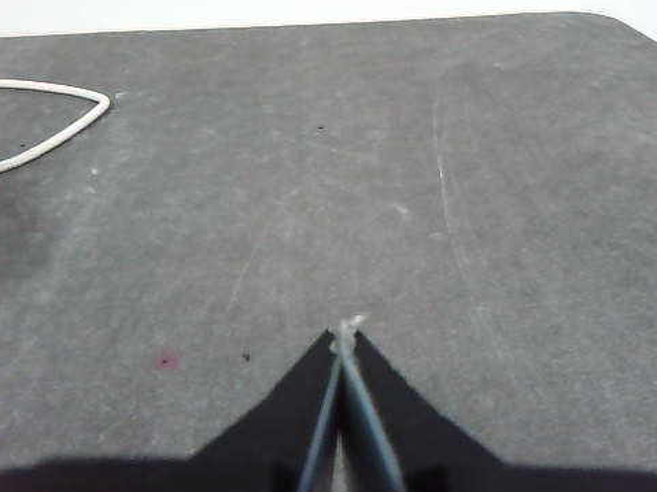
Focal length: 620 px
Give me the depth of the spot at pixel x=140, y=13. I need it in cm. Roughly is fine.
70
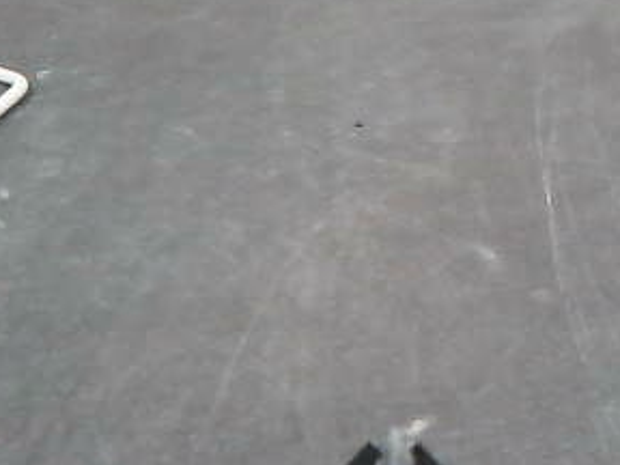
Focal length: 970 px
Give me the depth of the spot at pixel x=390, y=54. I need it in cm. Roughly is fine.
58
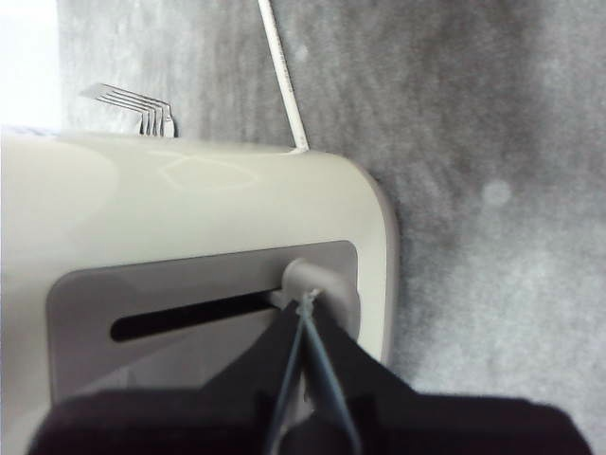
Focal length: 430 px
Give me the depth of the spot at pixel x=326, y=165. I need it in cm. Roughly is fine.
19
